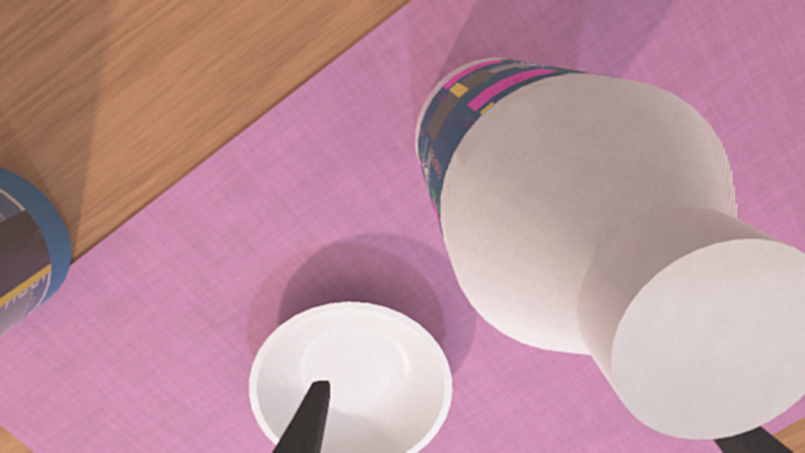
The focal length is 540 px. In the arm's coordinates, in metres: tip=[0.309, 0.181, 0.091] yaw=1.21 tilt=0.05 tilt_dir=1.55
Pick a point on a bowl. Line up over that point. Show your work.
Bowl: pixel (364, 374)
Spot straight below the gripper: (449, 230)
Gap right in the picture ≈ -0.038 m
Gap up in the picture ≈ -0.068 m
Picture right, in the arm's axes = (cos(yaw), sin(yaw)) = (cos(1.21), sin(1.21)) = (0.353, 0.936)
Picture up, in the arm's axes = (-sin(yaw), cos(yaw)) = (-0.936, 0.353)
Move = gap right × picture right + gap up × picture up = -0.038 × (0.353, 0.936) + (-0.068) × (-0.936, 0.353) = (0.050, -0.060) m
New position = tip + move = (0.309, 0.181) + (0.050, -0.060) = (0.359, 0.121) m
Distance to move = √(0.050² + (-0.060)²) = 0.078 m
Already lined up (within 0.02 m)? 0.078 ≥ 0.02, so no
